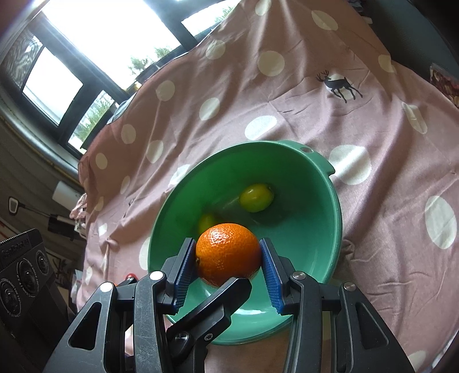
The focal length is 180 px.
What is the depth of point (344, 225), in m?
0.160
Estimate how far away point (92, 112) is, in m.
0.934
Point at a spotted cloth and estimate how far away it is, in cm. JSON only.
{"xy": [260, 78], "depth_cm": 35.2}
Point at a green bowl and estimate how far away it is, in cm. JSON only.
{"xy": [301, 223], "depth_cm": 18.8}
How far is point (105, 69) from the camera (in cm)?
73.9
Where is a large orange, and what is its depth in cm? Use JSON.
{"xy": [228, 250], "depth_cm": 9.8}
